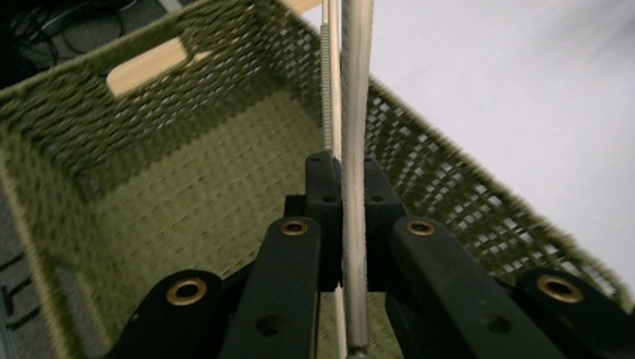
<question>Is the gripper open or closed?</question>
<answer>The gripper looks closed, with its two black fingers brought together in the middle.</answer>
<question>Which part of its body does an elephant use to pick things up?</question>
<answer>An elephant picks things up with its trunk.</answer>
<question>Estimate depth: the bar at x=355, y=150. I need it in cm. Tell me briefly.</question>
<answer>Close to 7.6 centimeters.</answer>
<question>Tell me how far into the scene pixel x=372, y=103 sits, measured from the camera. I need it in cm. Tell me briefly.</question>
<answer>Roughly 26.4 centimeters.</answer>
<question>Please determine whether pixel x=456, y=32 is closer to the camera than pixel x=277, y=18. Write 1 for yes and 0 for no.</question>
<answer>0</answer>
<question>Estimate the camera's range to pixel x=297, y=120. I need it in cm. Tell me briefly.</question>
<answer>37.5 centimeters or so.</answer>
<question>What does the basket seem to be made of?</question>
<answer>It seems to be made of woven green strands, like cord or a plant fibre.</answer>
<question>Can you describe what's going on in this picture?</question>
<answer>A black gripper is positioned over a green woven basket that looks mostly empty. A long, thin, pale object runs up the middle of the view, right by the gripper's fingers. There is a plain white surface to the right and some dark cables in the top left corner.</answer>
